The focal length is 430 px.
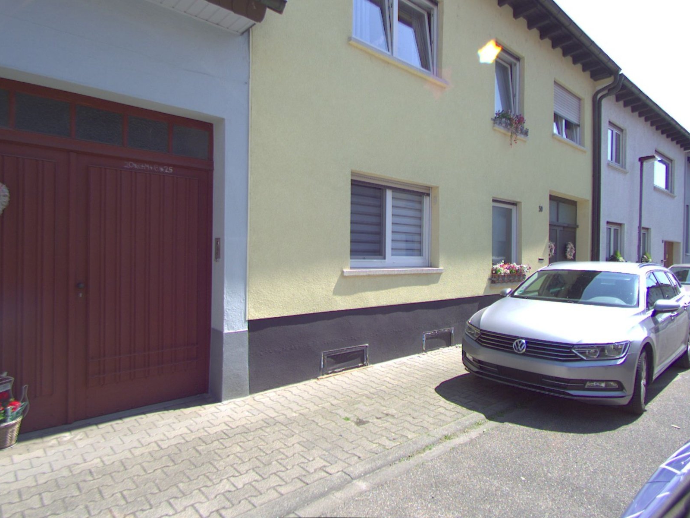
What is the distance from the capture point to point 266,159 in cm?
471

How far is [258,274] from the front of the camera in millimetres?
4668

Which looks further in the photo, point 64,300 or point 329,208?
point 329,208

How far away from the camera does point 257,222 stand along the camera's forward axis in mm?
4625

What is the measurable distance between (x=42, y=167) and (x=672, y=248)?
21.7 m

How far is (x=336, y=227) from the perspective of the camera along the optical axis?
5.40 meters

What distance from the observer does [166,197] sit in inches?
166

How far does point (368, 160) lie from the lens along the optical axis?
19.0 ft

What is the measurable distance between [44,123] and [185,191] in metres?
1.30

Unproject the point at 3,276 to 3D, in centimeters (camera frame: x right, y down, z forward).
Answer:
(-276, 13, 337)

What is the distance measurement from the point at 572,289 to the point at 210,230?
529 cm

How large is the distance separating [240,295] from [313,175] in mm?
1656

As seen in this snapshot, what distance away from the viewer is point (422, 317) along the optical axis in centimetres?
659

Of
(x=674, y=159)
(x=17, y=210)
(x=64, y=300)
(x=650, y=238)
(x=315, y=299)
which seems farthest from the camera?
(x=674, y=159)

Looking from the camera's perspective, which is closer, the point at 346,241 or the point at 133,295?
the point at 133,295

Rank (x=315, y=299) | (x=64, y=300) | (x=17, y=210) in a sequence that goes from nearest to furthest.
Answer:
(x=17, y=210), (x=64, y=300), (x=315, y=299)

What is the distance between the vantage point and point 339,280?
5.47 meters

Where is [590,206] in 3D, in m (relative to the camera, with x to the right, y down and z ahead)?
(6.39, -1.32, 11.38)

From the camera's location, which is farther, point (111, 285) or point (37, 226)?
point (111, 285)

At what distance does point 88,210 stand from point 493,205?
6.89 metres

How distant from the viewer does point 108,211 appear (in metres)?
3.89

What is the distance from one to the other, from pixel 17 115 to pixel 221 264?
6.92 feet

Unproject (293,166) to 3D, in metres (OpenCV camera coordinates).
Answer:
(-0.60, -1.03, 4.94)
